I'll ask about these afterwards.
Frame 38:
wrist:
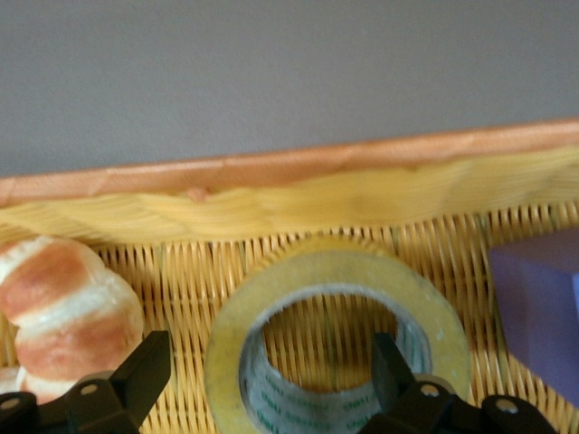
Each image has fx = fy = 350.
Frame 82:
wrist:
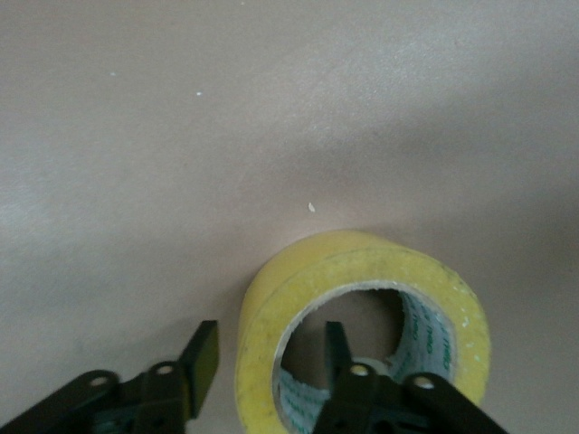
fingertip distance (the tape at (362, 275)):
6 cm.
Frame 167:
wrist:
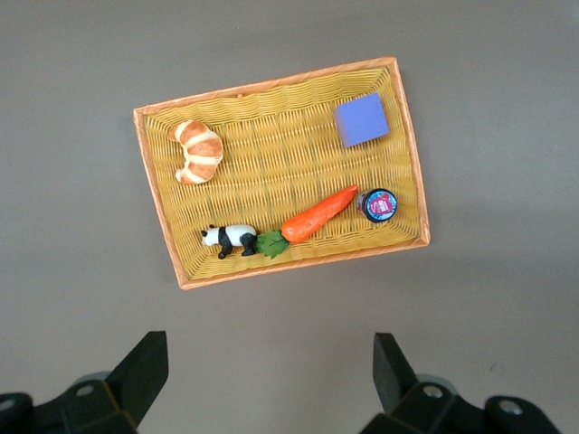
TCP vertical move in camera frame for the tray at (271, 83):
Up.
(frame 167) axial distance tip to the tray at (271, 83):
37 cm.
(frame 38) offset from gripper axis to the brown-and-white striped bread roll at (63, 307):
10 cm left, then 2 cm up.
